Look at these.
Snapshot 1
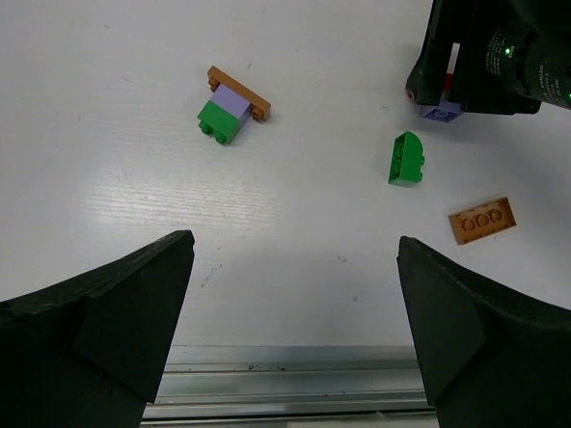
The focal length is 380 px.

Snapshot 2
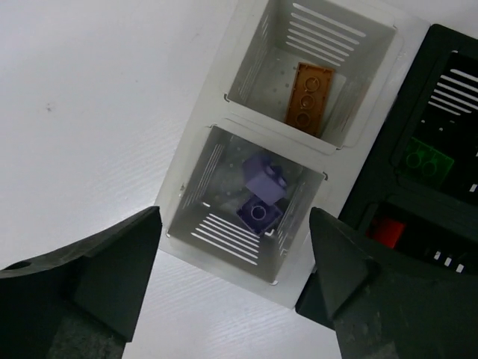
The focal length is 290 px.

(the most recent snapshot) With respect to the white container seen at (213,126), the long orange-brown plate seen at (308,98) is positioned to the right in the frame.
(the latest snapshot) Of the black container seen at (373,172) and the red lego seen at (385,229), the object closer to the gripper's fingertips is the black container.
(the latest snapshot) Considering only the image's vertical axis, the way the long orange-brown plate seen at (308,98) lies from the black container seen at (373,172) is up.
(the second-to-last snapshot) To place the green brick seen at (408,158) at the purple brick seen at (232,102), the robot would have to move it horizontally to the left in the image.
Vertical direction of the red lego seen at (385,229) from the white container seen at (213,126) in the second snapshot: down
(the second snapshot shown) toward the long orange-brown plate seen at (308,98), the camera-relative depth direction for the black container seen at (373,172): farther
